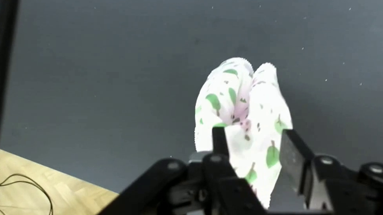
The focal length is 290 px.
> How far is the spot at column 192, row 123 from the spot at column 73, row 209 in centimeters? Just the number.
160.3
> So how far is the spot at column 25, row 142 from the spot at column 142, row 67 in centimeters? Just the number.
31.5
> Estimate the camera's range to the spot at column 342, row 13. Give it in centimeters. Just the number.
36.7
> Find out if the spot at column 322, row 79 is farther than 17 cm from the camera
yep
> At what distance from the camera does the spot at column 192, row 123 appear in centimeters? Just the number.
48.0
